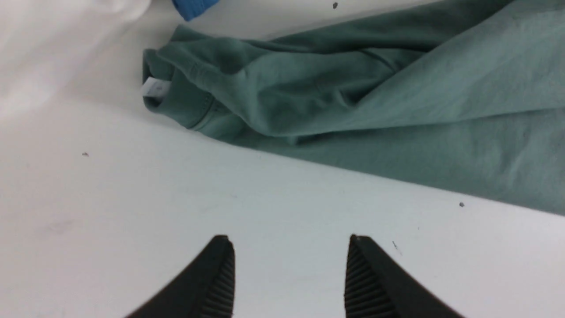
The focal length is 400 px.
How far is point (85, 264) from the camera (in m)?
0.26
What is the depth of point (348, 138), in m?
0.28
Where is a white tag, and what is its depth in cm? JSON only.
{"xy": [156, 86], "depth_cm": 23.4}
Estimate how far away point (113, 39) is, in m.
0.24
